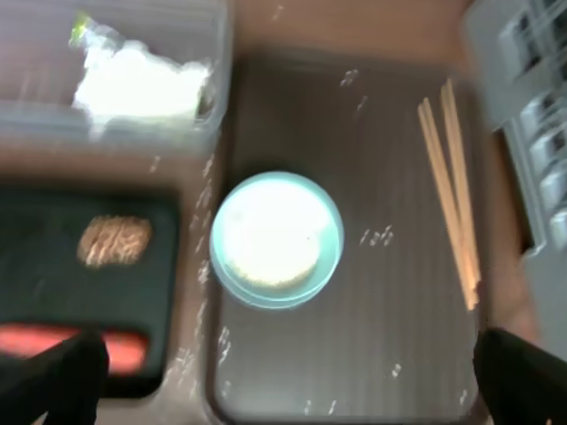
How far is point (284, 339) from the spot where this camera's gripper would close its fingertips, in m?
0.30

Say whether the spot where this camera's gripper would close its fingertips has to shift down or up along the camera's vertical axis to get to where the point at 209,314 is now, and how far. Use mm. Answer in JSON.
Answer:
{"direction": "down", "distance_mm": 66}

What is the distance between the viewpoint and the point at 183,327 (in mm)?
372

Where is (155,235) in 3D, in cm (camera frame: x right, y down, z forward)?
(-12.7, 2.3, 38.4)

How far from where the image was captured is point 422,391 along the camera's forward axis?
381 mm

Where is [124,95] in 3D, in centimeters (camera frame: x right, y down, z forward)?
(-15.5, -11.4, 37.6)

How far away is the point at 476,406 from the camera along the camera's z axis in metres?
0.38

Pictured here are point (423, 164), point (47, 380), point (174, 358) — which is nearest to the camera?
point (47, 380)

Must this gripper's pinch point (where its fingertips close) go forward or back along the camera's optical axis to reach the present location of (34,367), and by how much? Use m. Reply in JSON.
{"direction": "back", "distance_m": 0.024}

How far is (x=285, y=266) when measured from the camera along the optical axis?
38.3cm

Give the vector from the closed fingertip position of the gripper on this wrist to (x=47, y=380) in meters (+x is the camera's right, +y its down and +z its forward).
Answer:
(-0.046, -0.002, -0.022)

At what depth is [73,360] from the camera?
0.08 meters

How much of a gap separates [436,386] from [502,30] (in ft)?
1.28

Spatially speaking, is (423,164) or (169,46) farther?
(423,164)

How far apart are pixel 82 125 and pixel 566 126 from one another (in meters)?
0.47

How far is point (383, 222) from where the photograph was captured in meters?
0.41

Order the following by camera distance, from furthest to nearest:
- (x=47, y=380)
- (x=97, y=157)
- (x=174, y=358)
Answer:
(x=97, y=157)
(x=174, y=358)
(x=47, y=380)

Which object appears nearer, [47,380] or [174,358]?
[47,380]

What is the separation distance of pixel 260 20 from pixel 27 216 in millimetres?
330

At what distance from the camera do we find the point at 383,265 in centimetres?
40.4

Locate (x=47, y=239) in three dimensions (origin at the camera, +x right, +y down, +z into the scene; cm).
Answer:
(-22.8, 2.6, 37.3)

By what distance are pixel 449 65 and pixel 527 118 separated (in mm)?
121

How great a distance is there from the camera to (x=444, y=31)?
47.8cm

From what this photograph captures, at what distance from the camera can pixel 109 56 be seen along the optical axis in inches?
14.87

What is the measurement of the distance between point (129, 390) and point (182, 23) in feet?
1.15

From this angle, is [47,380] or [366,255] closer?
[47,380]

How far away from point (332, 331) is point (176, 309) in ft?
0.51
